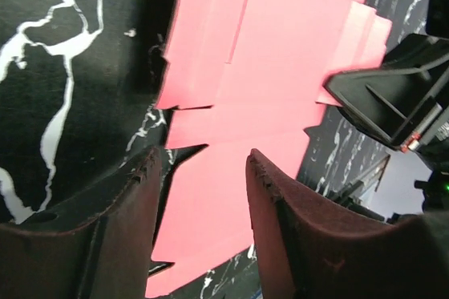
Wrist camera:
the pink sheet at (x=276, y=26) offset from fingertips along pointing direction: 8.1 cm
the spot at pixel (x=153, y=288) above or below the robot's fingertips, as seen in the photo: Below
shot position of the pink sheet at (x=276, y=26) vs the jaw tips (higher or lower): Higher
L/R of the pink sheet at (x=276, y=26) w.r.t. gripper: Right
